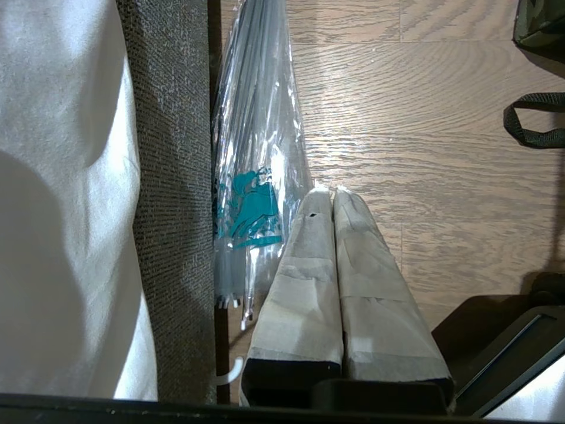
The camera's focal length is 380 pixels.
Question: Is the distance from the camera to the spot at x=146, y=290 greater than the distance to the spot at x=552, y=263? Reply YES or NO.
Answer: NO

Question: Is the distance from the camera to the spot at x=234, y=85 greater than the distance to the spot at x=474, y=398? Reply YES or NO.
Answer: YES

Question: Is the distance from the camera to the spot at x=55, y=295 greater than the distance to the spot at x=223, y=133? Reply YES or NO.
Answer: NO

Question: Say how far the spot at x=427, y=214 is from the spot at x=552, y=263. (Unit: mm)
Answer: 196

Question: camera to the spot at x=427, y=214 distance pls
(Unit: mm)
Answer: 559

